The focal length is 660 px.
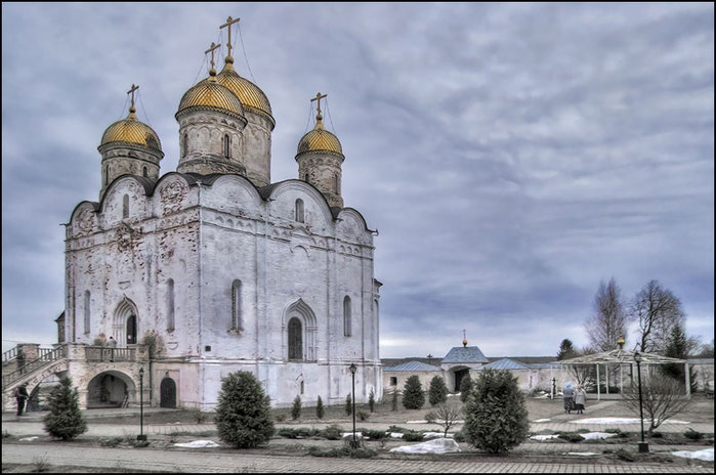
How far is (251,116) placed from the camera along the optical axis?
3675cm

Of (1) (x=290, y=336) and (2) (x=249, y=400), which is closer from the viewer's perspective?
(2) (x=249, y=400)

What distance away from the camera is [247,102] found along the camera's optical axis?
1444 inches

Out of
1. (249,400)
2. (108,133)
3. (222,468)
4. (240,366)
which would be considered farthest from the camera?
(108,133)

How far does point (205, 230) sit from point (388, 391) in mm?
21343

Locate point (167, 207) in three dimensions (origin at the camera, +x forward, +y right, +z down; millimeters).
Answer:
(29922, -8631, -1369)

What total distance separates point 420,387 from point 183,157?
1619cm

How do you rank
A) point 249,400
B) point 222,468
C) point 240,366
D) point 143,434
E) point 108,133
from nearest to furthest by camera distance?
point 222,468 → point 249,400 → point 143,434 → point 240,366 → point 108,133

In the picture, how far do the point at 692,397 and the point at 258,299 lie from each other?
20762mm

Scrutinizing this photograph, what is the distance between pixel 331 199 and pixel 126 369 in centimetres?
1592

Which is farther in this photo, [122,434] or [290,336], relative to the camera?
[290,336]

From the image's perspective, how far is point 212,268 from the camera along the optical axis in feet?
94.8

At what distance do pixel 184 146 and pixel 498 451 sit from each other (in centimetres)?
2440

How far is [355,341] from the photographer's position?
36.4 meters

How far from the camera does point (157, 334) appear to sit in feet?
96.2

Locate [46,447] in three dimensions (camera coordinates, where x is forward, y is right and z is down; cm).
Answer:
(1573, -741, 501)

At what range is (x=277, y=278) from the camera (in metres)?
32.0

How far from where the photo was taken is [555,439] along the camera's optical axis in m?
16.2

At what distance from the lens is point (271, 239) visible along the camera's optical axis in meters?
31.9

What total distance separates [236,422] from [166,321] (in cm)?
1480

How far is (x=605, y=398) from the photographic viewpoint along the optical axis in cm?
3309

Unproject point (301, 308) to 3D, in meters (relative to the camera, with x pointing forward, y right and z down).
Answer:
(33.47, -2.85, 3.61)

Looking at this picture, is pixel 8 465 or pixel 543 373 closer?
pixel 8 465
